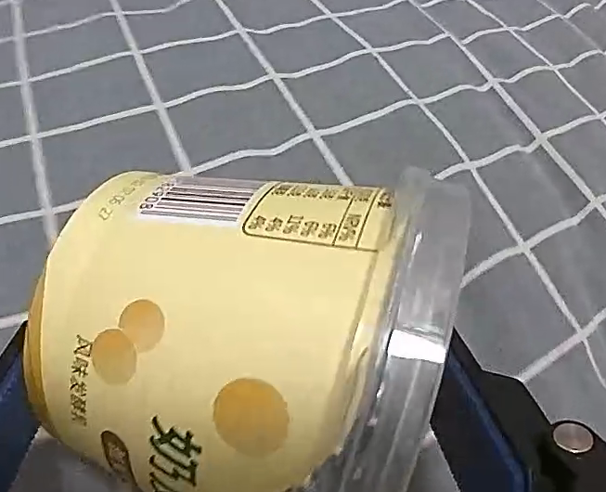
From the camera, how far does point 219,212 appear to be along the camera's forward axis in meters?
0.099

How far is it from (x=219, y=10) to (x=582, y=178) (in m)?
0.183

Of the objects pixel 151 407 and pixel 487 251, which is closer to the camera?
pixel 151 407

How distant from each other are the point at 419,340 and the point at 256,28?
0.675 feet

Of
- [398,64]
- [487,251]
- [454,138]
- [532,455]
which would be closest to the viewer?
[532,455]

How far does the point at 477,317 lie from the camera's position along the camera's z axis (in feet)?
0.567

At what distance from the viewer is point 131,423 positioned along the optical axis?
0.295ft

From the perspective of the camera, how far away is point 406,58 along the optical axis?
0.247 m

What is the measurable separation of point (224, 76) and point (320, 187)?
5.41 inches

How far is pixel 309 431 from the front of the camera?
0.081 m

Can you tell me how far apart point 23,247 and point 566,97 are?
0.244 metres

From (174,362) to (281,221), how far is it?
2.9 centimetres

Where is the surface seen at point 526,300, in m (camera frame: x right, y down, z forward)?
(0.074, 0.019, 0.179)

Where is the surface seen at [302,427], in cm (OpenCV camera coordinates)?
(0.0, 2.7, 8.1)

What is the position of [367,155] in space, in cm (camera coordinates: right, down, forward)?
(2.4, -3.3, 20.6)

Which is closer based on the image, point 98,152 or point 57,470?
point 57,470

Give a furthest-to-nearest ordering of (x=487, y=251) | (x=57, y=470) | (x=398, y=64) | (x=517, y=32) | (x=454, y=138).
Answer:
1. (x=517, y=32)
2. (x=398, y=64)
3. (x=454, y=138)
4. (x=487, y=251)
5. (x=57, y=470)

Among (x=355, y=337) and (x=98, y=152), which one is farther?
(x=98, y=152)

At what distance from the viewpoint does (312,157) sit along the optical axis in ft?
0.665

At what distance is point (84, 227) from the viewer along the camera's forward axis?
0.329ft

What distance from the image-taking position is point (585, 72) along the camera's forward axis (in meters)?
0.267

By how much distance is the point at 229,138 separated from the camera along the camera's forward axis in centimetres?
20.3

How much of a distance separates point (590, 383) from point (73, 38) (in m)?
0.251
